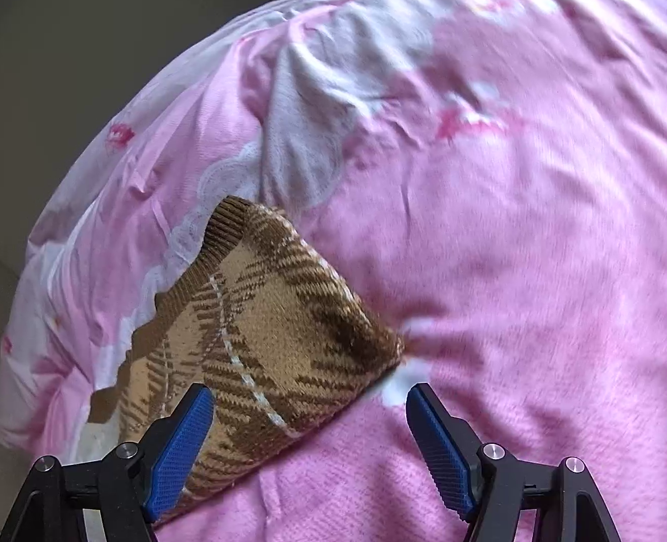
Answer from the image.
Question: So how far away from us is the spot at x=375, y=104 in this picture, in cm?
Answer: 23.0

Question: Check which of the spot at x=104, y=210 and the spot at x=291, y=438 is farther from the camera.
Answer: spot at x=104, y=210

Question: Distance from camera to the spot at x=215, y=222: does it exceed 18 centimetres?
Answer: Yes.

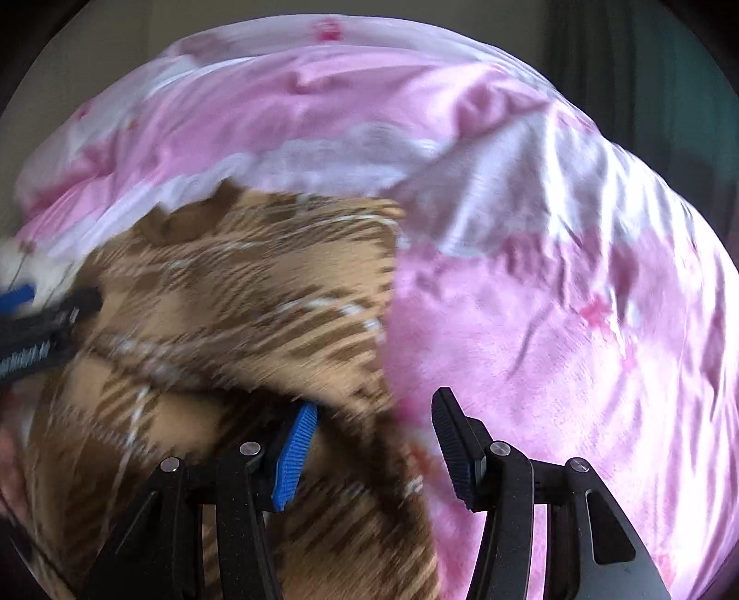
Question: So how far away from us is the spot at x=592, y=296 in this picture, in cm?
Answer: 16.4

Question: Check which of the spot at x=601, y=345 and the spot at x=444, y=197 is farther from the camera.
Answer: spot at x=444, y=197

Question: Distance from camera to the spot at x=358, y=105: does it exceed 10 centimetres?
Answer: Yes.

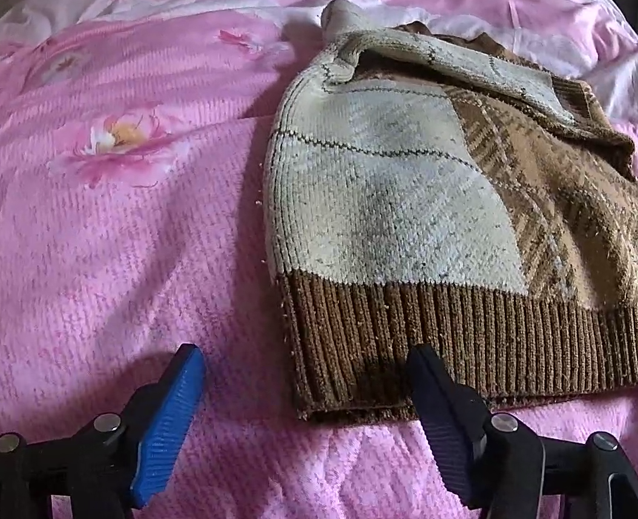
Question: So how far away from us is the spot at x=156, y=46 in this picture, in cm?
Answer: 25.4

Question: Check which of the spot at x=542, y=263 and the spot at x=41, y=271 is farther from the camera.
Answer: spot at x=542, y=263

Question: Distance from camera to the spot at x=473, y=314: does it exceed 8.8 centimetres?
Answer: Yes.

